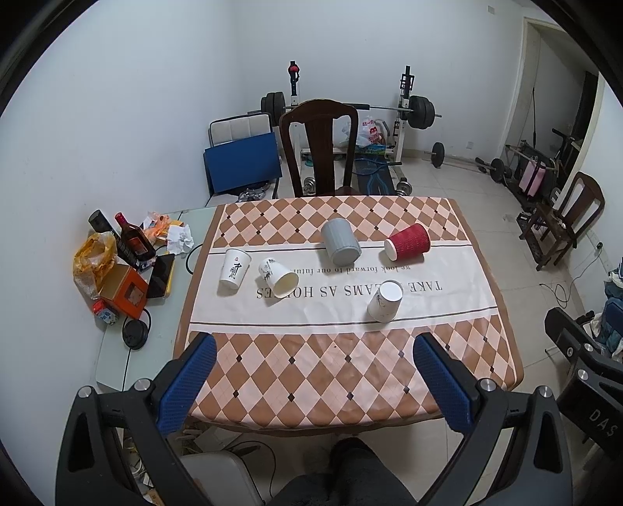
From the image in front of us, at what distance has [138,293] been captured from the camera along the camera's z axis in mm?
555

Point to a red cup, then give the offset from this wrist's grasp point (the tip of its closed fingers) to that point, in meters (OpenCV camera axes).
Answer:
[407,246], offset (0.255, -0.079, 0.475)

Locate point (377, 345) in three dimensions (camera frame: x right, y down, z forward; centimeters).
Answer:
(14.5, 18.8, 50.7)

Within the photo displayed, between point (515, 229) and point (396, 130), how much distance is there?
62.09 inches

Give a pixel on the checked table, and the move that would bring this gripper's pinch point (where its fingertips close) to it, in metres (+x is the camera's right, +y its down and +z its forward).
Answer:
(351,374), offset (0.081, 0.205, 0.340)

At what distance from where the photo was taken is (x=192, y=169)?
1124 mm

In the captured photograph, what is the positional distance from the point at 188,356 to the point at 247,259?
1.803ft

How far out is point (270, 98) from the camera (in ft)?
5.388

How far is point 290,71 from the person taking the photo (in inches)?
60.70

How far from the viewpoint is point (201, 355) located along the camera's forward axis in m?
0.097

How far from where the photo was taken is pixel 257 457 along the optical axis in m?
0.834

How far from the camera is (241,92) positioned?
1.709 metres

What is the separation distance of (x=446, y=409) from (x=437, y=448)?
1265 mm

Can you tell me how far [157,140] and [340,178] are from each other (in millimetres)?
1575

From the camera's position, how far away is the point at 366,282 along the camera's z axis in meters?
0.612

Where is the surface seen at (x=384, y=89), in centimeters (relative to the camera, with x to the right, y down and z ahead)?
(70.0, -170.1, 179.6)

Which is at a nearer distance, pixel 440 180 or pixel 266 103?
pixel 266 103

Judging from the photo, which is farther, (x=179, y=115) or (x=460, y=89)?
(x=460, y=89)

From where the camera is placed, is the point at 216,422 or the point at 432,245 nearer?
the point at 216,422

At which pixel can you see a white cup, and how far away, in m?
[384,301], 0.489 m
